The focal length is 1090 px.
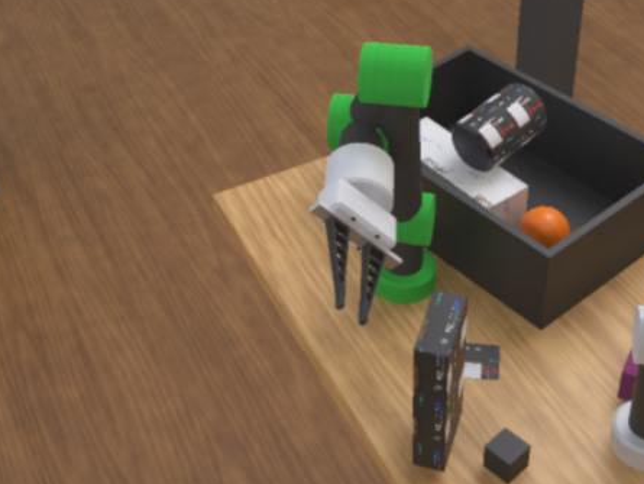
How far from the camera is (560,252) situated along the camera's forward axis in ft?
4.13

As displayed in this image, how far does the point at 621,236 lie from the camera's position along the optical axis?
1.34 metres

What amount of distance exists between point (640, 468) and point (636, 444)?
0.03m

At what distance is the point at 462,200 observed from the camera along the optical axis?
1328 millimetres

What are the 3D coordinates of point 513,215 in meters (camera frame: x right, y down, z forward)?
(0.247, -0.035, 1.418)

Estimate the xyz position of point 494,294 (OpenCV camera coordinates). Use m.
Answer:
(0.214, 0.065, 1.370)

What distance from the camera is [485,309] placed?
1357 mm

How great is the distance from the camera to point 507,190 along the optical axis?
4.588ft

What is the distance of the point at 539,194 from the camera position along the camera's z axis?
150.9 cm

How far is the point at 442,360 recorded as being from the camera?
3.497ft

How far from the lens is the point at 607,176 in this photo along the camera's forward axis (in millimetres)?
1478

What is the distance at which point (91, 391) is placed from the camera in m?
2.35

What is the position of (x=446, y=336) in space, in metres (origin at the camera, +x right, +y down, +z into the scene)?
(0.122, 0.093, 1.079)

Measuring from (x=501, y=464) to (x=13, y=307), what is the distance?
166.7 cm
